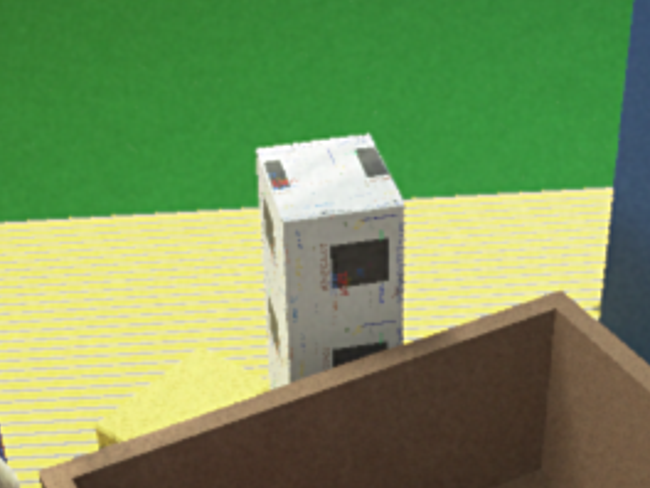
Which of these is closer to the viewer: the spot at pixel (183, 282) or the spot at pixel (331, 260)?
the spot at pixel (331, 260)
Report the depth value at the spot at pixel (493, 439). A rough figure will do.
77 cm
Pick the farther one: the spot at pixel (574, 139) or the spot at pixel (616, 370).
the spot at pixel (574, 139)
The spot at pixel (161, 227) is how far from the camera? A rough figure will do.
103 cm
